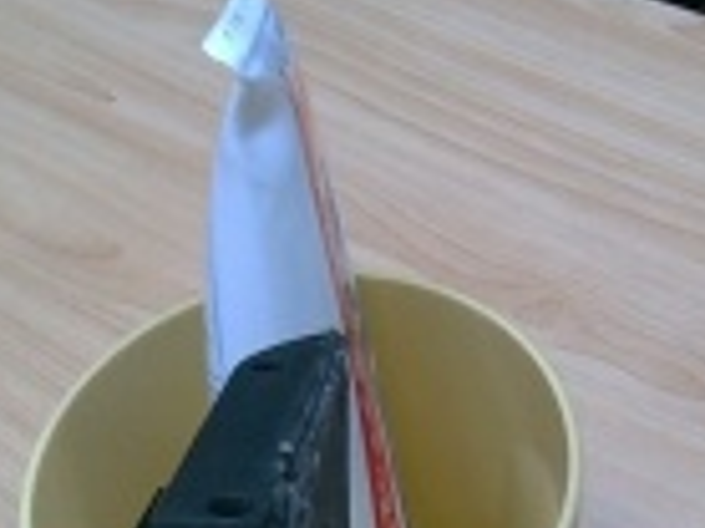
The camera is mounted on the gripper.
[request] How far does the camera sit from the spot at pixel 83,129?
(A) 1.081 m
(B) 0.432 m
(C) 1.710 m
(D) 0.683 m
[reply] B
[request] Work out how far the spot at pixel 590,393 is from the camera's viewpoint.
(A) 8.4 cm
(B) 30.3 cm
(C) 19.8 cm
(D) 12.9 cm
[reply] B
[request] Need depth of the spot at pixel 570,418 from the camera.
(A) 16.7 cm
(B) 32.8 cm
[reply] A
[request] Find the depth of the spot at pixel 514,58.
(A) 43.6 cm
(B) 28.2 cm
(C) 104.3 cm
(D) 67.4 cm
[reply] A
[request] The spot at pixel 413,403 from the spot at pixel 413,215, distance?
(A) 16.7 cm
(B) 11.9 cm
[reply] A
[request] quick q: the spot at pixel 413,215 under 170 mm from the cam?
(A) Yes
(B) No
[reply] B
